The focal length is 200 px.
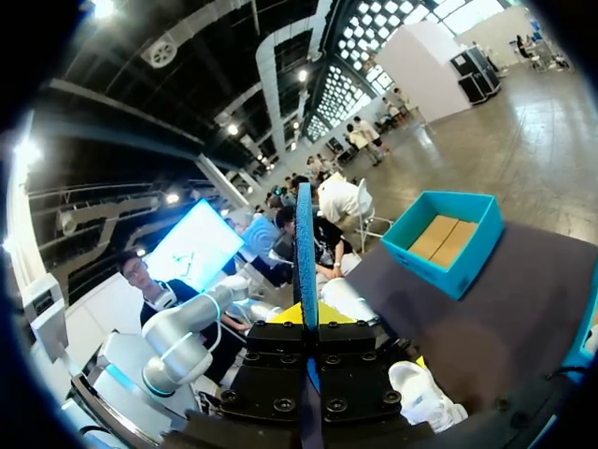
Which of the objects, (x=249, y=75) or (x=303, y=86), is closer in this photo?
(x=249, y=75)

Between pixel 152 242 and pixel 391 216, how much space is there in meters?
6.676

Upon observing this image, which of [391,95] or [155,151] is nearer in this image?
[155,151]

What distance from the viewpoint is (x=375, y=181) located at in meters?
4.547

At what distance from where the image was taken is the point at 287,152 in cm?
715.7

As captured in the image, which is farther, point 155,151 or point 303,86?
point 303,86

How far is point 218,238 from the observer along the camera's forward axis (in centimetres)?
179.6

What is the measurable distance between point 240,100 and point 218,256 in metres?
5.280

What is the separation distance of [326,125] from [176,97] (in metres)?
5.506

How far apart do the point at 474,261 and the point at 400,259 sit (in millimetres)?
315

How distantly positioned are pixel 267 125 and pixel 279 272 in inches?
235.51

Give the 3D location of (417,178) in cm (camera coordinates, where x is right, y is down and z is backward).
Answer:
(182.8, -90.4, -300.2)

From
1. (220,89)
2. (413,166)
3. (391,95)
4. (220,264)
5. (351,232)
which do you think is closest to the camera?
(220,264)

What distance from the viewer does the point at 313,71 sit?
17.094 feet

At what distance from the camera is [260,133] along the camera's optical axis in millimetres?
6904

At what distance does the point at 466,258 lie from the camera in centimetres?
39.3

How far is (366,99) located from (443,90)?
3003 mm

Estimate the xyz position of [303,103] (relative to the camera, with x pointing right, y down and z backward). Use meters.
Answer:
(-0.360, -4.999, -6.616)

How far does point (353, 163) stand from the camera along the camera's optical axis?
6.703 metres

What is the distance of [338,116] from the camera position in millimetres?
6694

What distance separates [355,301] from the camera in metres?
0.516

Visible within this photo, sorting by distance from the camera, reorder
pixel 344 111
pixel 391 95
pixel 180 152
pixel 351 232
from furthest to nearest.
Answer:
pixel 344 111 > pixel 391 95 > pixel 180 152 > pixel 351 232

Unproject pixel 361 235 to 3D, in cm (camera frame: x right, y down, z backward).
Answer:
(62.1, 6.6, -245.3)
